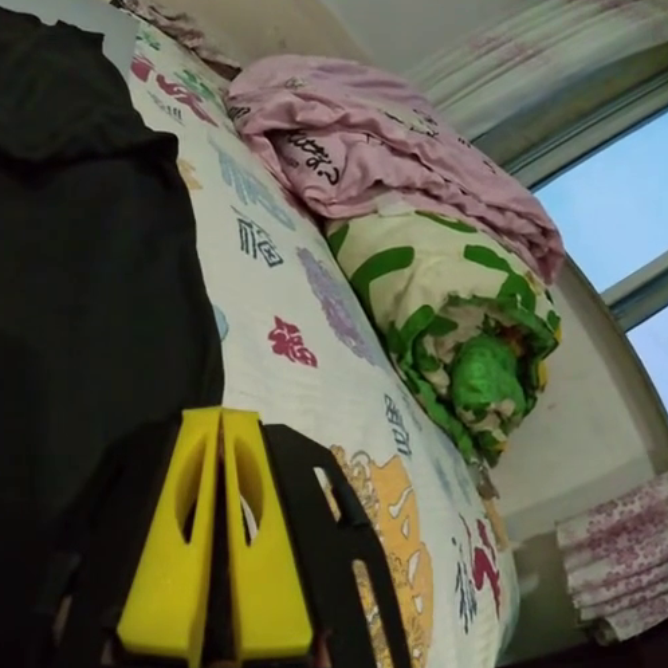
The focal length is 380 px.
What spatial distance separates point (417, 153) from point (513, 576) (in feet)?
3.265

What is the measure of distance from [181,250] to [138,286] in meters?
0.064

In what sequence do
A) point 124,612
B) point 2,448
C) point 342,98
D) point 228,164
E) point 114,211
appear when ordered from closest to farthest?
point 124,612 < point 2,448 < point 114,211 < point 228,164 < point 342,98

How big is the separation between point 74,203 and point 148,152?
110 mm

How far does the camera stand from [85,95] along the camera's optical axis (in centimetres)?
23.6

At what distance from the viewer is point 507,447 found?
3.997ft

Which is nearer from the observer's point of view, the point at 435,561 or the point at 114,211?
the point at 114,211

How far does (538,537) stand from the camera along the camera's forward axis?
100.4 centimetres

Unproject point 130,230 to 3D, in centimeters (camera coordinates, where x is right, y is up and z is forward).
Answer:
(-11.6, 6.8, 20.3)

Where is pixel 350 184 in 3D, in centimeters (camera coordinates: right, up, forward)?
(4.4, 29.4, 74.6)

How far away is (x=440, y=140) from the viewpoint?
0.945 m

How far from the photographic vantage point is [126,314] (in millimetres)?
166

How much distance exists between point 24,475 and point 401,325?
577 mm

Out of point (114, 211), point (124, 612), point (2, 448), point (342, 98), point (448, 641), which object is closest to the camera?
point (124, 612)

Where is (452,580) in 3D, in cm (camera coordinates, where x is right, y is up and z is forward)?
(15.1, -25.9, 36.5)

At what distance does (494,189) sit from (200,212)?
34.23 inches

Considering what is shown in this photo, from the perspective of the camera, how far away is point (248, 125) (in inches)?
27.28

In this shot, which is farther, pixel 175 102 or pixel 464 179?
pixel 464 179

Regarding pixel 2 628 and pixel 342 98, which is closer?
pixel 2 628

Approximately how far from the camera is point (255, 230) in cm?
39.0

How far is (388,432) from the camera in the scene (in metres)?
0.389

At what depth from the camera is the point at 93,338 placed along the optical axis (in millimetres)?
140

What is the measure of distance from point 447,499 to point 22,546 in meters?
0.518
